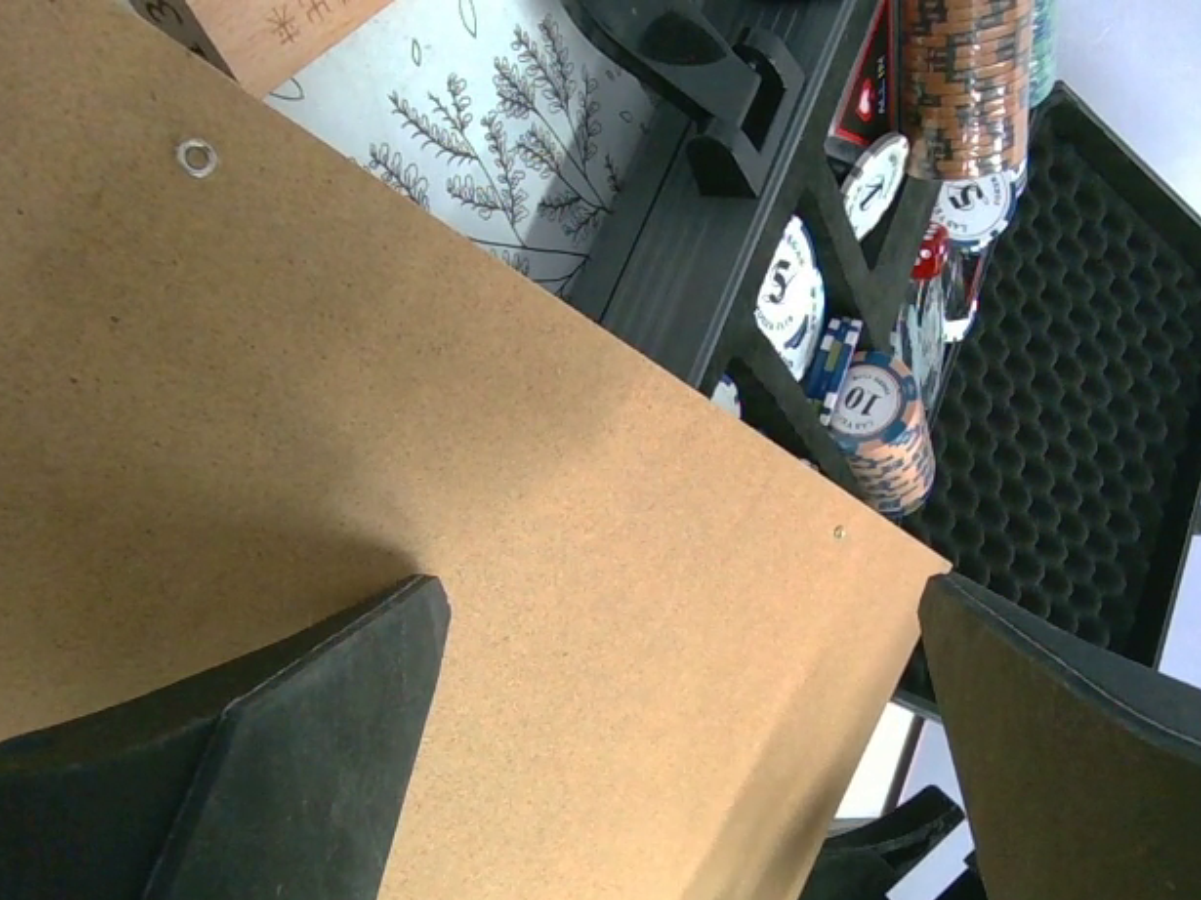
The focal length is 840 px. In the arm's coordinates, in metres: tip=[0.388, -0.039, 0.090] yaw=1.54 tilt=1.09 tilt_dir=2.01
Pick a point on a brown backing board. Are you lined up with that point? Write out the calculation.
Brown backing board: pixel (233, 405)
Going straight down, the gripper lands at: (535, 534)
Offset right in the picture: about -0.043 m
Offset up in the picture: about 0.039 m
Picture right, in the arm's axes = (cos(yaw), sin(yaw)) = (cos(1.54), sin(1.54)) = (0.031, 1.000)
Picture up, in the arm's axes = (-sin(yaw), cos(yaw)) = (-1.000, 0.031)
Move = offset right * picture right + offset up * picture up = -0.043 * (0.031, 1.000) + 0.039 * (-1.000, 0.031) = (-0.040, -0.042) m
Goal = tip + move = (0.388, -0.039) + (-0.040, -0.042) = (0.348, -0.081) m
Distance to move = sqrt((-0.040)^2 + (-0.042)^2) = 0.058 m
Lined up (within 0.02 m)? 0.058 >= 0.02, so no
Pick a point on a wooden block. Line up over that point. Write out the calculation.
Wooden block: pixel (262, 40)
Going straight down, the gripper lands at: (535, 534)
Offset right in the picture: about -0.016 m
Offset up in the picture: about 0.087 m
Picture right, in the arm's axes = (cos(yaw), sin(yaw)) = (cos(1.54), sin(1.54)) = (0.031, 1.000)
Picture up, in the arm's axes = (-sin(yaw), cos(yaw)) = (-1.000, 0.031)
Move = offset right * picture right + offset up * picture up = -0.016 * (0.031, 1.000) + 0.087 * (-1.000, 0.031) = (-0.087, -0.013) m
Goal = tip + move = (0.388, -0.039) + (-0.087, -0.013) = (0.301, -0.052) m
Distance to move = sqrt((-0.087)^2 + (-0.013)^2) = 0.088 m
Already lined up (within 0.02 m)? 0.088 >= 0.02, so no
